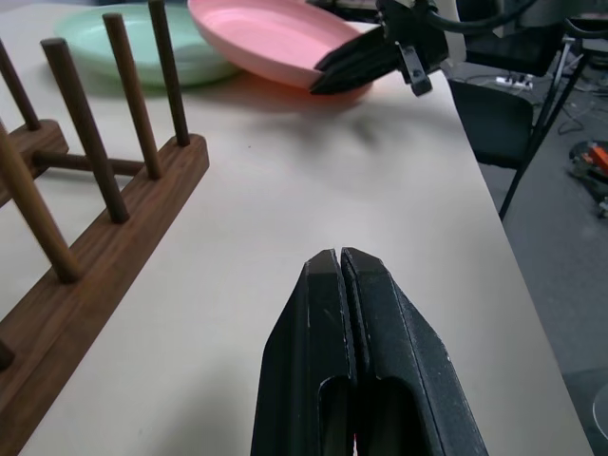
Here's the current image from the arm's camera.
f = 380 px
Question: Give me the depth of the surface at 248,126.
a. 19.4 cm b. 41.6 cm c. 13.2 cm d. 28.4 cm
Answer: d

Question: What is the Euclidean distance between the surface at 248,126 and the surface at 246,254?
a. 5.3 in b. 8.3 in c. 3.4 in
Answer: a

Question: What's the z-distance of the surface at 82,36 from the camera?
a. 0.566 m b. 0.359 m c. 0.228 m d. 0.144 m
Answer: b

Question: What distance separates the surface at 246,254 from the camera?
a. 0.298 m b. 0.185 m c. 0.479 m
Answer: b

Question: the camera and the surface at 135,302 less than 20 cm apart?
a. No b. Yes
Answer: b

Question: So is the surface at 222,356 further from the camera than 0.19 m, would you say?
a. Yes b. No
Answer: b

